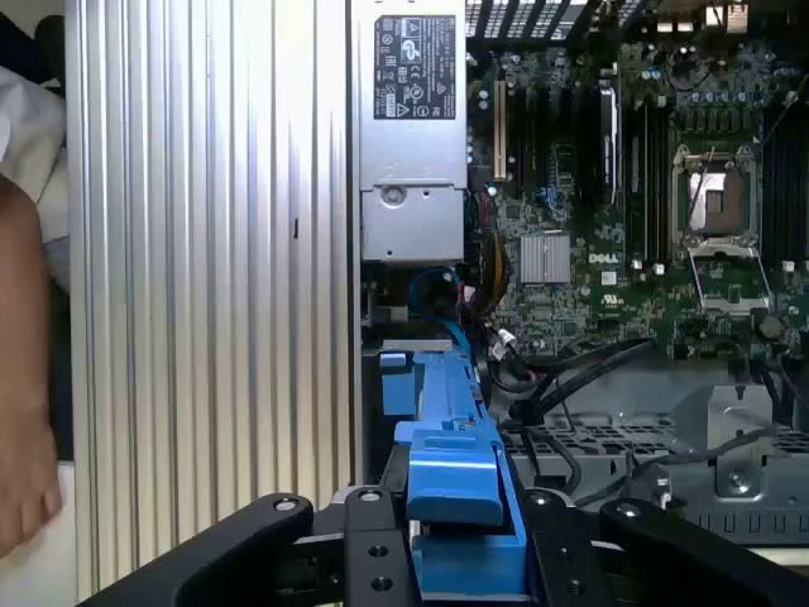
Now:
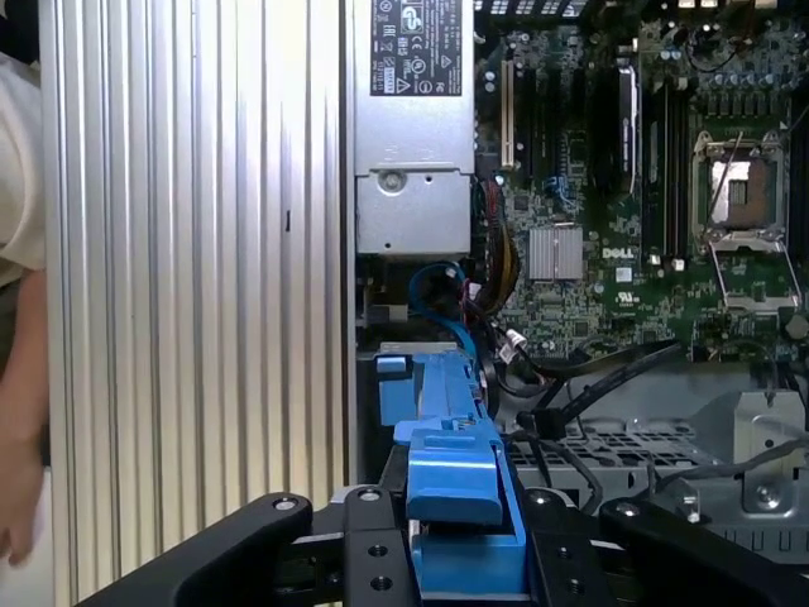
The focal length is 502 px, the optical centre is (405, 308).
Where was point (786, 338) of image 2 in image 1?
[760, 337]
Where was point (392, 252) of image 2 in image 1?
[393, 259]
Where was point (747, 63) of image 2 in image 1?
[722, 82]
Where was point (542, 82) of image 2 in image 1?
[532, 100]
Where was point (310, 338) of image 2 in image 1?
[316, 338]
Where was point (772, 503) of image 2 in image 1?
[743, 488]
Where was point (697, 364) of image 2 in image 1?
[677, 362]
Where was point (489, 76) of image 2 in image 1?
[483, 95]
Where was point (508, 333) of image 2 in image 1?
[500, 332]
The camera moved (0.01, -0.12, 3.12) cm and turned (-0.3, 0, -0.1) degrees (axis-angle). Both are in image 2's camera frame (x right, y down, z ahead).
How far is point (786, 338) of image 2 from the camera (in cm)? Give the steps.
Match in image 1: (760, 337)
Lens distortion: small
Without the rotation = (760, 337) rotated by (0.3, 0, 0.1) degrees = (760, 335)
Parallax in x = 760 - 786 = -26 px
Pixels from centre = 760 - 405 = 355 px
Depth = (focal length * move right - pixels from centre * move ahead) / parallax = (502 * 0.01 - 355 * 3.12) / (-26) = (5.02 - 1107.6) / (-26) = -1102.58 / (-26) = 42.4 cm
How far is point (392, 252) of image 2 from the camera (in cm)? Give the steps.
Match in image 1: (393, 259)
Lens distortion: small
Without the rotation = (393, 259) rotated by (0.3, 0, 0.1) degrees = (393, 256)
Parallax in y = 256 - 252 = 4 px, too small to triangulate
Depth by eye ≈ 27.4 cm
